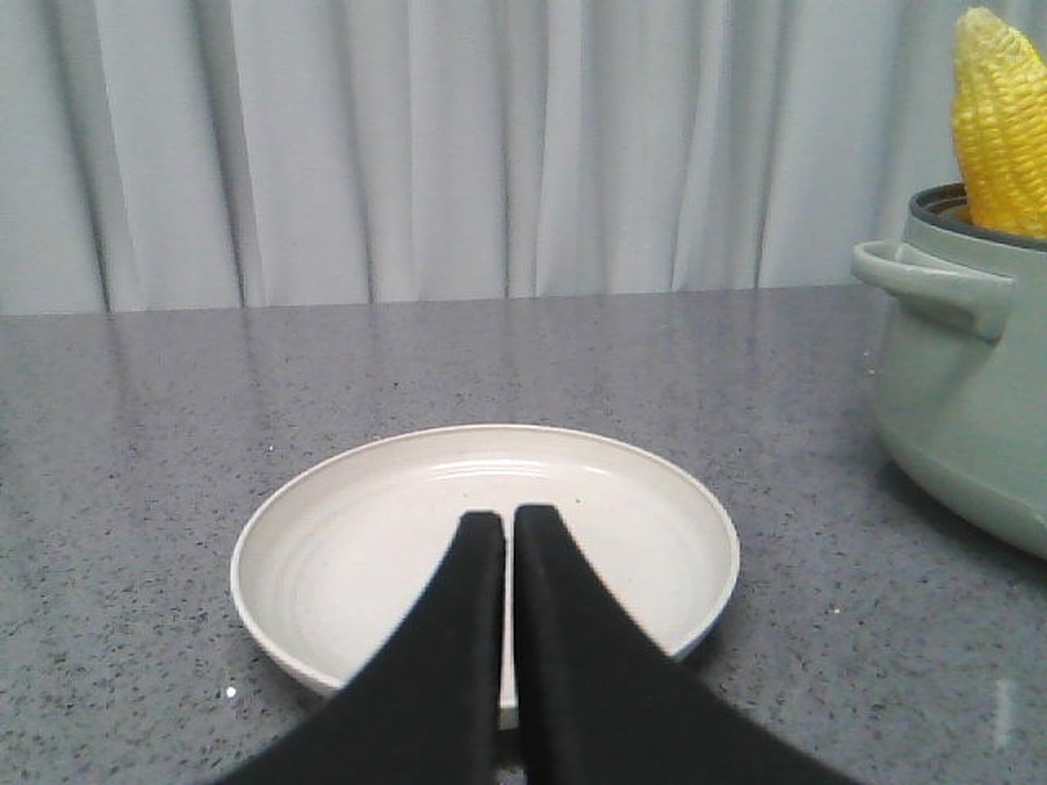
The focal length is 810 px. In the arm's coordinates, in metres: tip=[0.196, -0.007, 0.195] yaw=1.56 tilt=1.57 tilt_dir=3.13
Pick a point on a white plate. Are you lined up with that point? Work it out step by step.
White plate: at (336, 556)
Going straight down, the gripper lands: below the picture
Gap right in the picture ≈ -0.071 m
Gap up in the picture ≈ 0.190 m
Picture right, in the arm's axes = (cos(yaw), sin(yaw)) = (cos(1.56), sin(1.56)) = (0.011, 1.000)
Picture up, in the arm's axes = (-sin(yaw), cos(yaw)) = (-1.000, 0.011)
Move = gap right × picture right + gap up × picture up = -0.071 × (0.011, 1.000) + 0.190 × (-1.000, 0.011) = (-0.191, -0.069) m
Goal = tip + move = (0.196, -0.007) + (-0.191, -0.069) = (0.005, -0.076) m
Length of the move = √((-0.191)² + (-0.069)²) = 0.203 m
Lined up (within 0.02 m)? 0.203 ≥ 0.02, so no
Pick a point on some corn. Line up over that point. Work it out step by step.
Corn: at (1002, 74)
Going straight down, the gripper lands: below the picture
Gap right in the picture ≈ 0.198 m
Gap up in the picture ≈ 0.229 m
Picture right, in the arm's axes = (cos(yaw), sin(yaw)) = (cos(1.56), sin(1.56)) = (0.011, 1.000)
Picture up, in the arm's axes = (-sin(yaw), cos(yaw)) = (-1.000, 0.011)
Move = gap right × picture right + gap up × picture up = 0.198 × (0.011, 1.000) + 0.229 × (-1.000, 0.011) = (-0.227, 0.201) m
Goal = tip + move = (0.196, -0.007) + (-0.227, 0.201) = (-0.031, 0.194) m
Length of the move = √((-0.227)² + 0.201²) = 0.303 m
Lined up before the move (within 0.02 m)? 0.303 ≥ 0.02, so no
